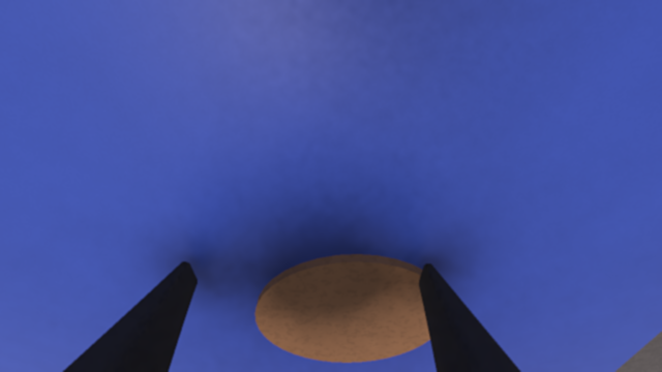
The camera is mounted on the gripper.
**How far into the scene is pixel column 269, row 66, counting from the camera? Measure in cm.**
about 7.6 cm

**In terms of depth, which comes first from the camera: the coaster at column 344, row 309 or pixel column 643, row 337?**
the coaster at column 344, row 309

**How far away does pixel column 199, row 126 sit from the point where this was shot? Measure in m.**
about 0.086 m

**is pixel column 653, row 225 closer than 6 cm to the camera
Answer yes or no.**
no

